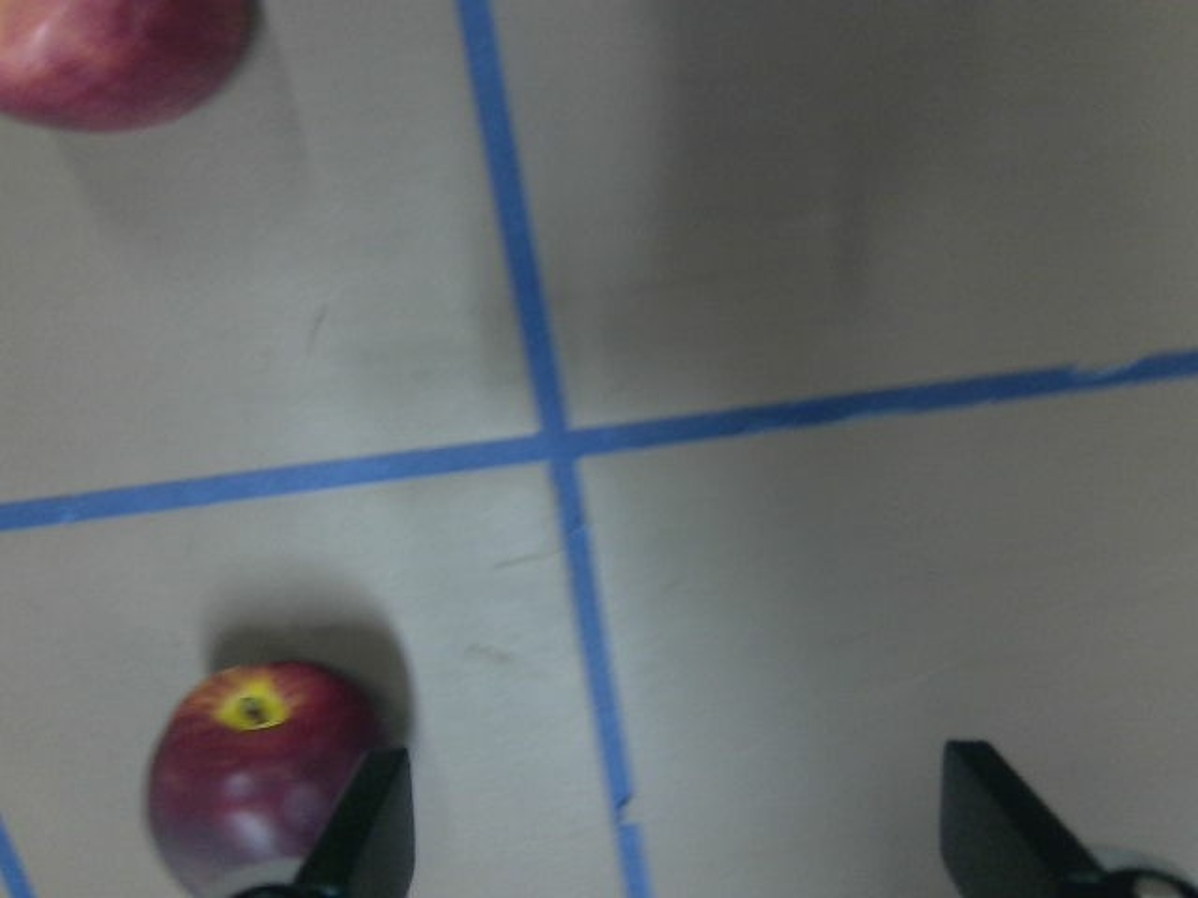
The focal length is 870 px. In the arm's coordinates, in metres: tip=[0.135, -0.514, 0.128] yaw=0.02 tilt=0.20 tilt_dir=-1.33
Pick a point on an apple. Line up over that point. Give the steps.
Apple: at (85, 64)
Going straight down, the gripper lands at: (625, 517)
Offset right in the picture ≈ -0.129 m
Offset up in the picture ≈ 0.132 m
Picture right, in the arm's axes = (cos(yaw), sin(yaw)) = (cos(0.02), sin(0.02)) = (1.000, 0.020)
Picture up, in the arm's axes = (-sin(yaw), cos(yaw)) = (-0.020, 1.000)
Move = offset right × picture right + offset up × picture up = -0.129 × (1.000, 0.020) + 0.132 × (-0.020, 1.000) = (-0.132, 0.129) m
Goal = tip + move = (0.135, -0.514) + (-0.132, 0.129) = (0.003, -0.385) m
Length of the move = √((-0.132)² + 0.129²) = 0.185 m
Lined up before moving (within 0.02 m)? 0.185 ≥ 0.02, so no
